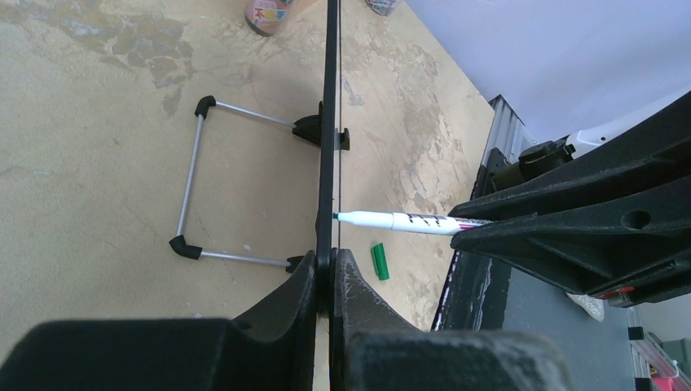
### Distance, please: fingertips to the green marker cap at [377, 250].
10.2 inches.

### How big is the sideways gap from the hand to the white marker at [397, 221], and which way?
1.3 inches right.

### Could you estimate how far the white marker at [397, 221] is from the camera?
7.3 inches.

